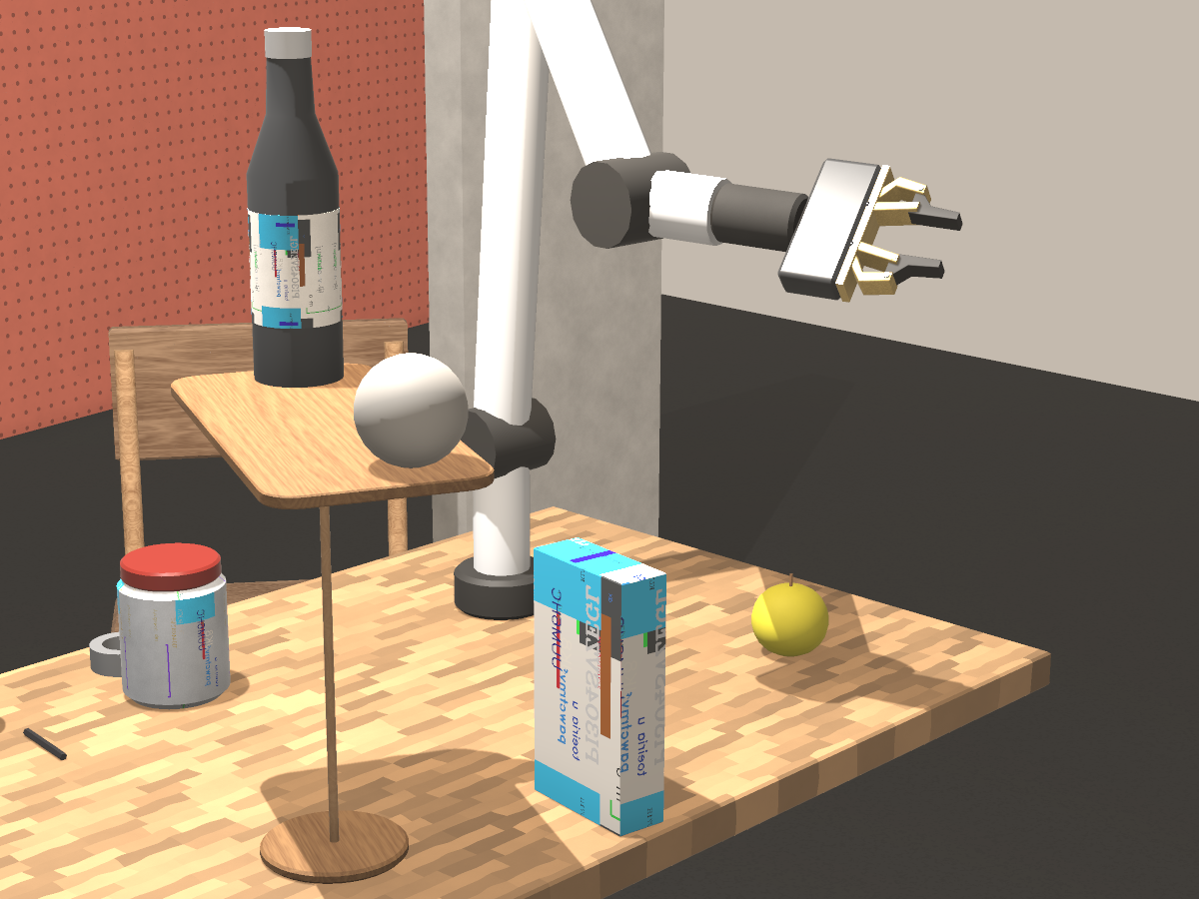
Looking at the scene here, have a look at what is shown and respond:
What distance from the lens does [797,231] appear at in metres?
1.61

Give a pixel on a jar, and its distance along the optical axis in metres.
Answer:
(173, 625), 1.744 metres

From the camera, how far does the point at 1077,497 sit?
540.0 centimetres

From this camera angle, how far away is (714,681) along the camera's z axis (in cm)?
182.7

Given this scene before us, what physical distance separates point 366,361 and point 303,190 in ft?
6.04

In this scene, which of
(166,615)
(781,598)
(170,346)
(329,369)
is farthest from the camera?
(170,346)

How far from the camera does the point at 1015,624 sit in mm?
4582

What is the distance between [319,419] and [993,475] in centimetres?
425.8

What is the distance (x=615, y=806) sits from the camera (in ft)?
5.10

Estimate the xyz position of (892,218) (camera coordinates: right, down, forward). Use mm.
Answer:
(202, -159, 1604)

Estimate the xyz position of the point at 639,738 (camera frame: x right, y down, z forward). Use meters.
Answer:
(0.027, 0.192, 1.548)

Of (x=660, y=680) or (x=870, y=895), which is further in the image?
(x=870, y=895)

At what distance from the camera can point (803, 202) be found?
1.62 metres

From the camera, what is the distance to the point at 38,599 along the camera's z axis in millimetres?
4701

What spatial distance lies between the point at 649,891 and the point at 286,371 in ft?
6.84

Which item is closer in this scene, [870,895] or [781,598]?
[781,598]

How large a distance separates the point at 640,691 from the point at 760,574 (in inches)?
21.67

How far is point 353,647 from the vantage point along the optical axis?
74.65 inches
